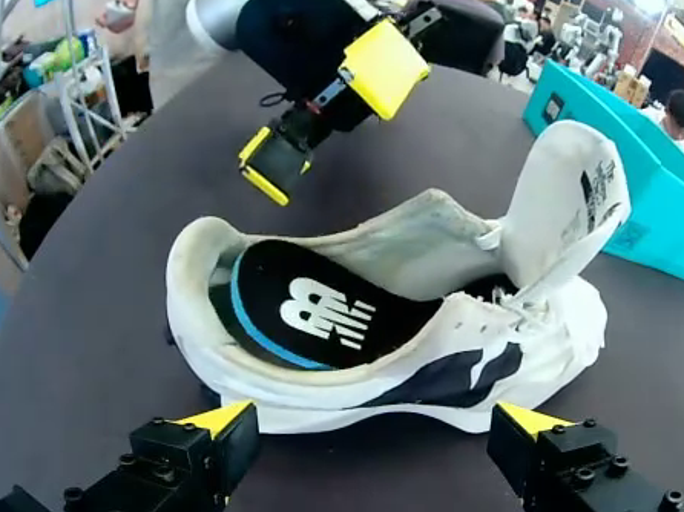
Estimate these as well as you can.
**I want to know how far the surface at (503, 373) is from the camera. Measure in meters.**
Estimated at 0.147 m.

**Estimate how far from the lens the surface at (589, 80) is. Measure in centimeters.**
It's 42.0 cm away.

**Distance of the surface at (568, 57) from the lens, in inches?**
About 119.0 in from the camera.

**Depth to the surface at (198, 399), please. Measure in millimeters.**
180 mm from the camera.

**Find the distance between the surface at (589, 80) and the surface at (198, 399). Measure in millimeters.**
The distance is about 757 mm.

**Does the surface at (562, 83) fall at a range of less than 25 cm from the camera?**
no

